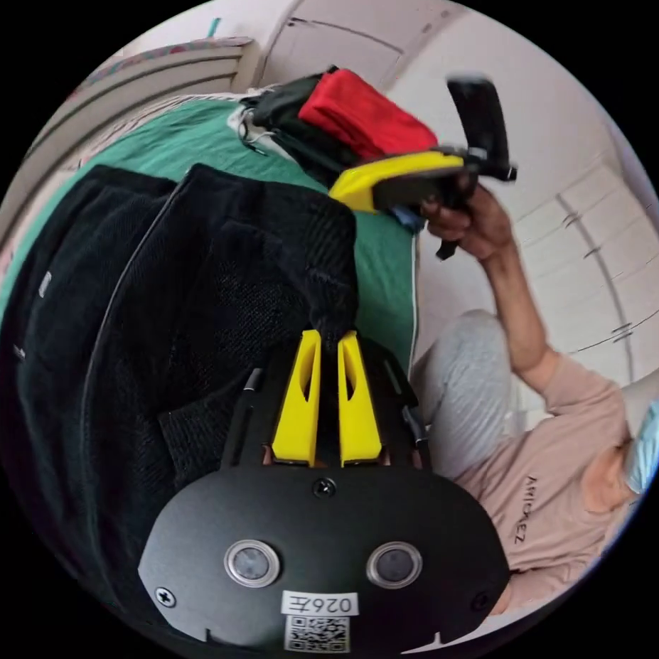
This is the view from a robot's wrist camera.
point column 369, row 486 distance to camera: 4.5 centimetres
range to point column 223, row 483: 4.3 centimetres
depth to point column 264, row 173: 40.9 centimetres
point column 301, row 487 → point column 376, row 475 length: 2.2 centimetres
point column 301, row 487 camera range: 4.4 centimetres
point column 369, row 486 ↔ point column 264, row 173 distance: 60.2 centimetres
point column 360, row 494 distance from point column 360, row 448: 2.0 centimetres
